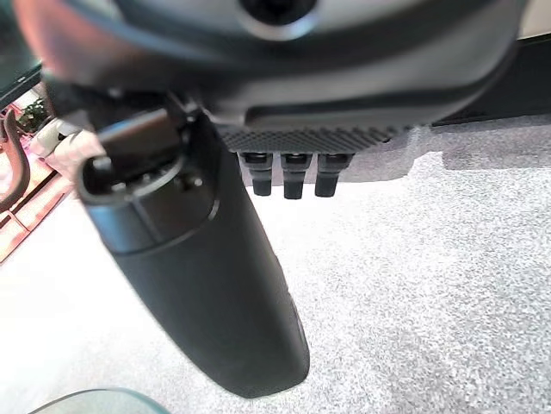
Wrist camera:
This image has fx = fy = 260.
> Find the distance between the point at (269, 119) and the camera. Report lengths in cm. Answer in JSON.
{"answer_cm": 6.2}
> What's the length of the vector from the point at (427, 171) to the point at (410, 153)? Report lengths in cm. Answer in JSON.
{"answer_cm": 8.2}
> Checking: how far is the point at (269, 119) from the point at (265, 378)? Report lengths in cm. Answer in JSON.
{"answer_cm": 9.2}
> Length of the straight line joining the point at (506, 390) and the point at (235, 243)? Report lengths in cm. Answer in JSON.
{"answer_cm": 48.3}
